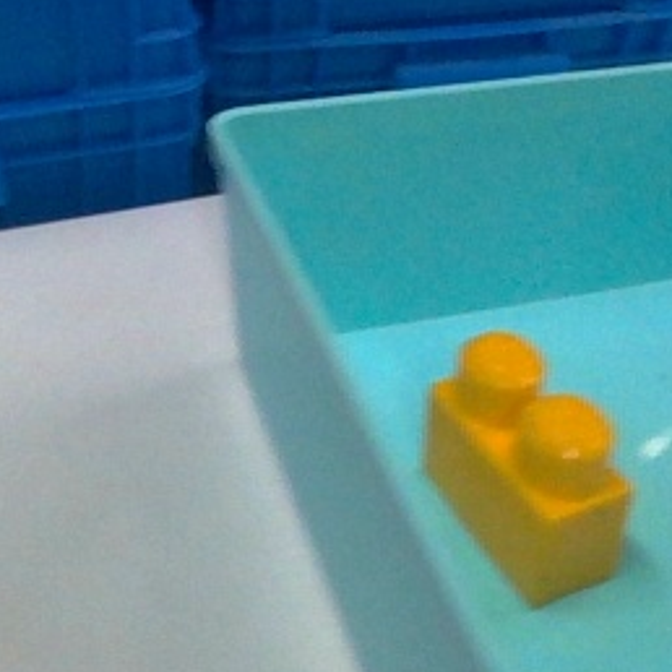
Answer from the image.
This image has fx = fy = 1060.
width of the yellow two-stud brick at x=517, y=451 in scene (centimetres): 7.0
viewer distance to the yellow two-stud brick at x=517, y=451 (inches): 11.7
